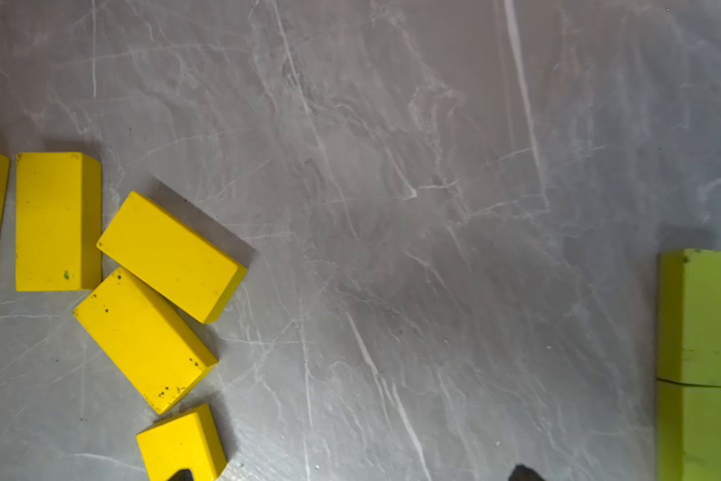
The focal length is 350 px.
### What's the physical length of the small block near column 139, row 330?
Around 6.2 cm

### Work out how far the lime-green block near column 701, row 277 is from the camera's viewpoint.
Around 17.1 cm

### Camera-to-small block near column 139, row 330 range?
Around 16.3 cm

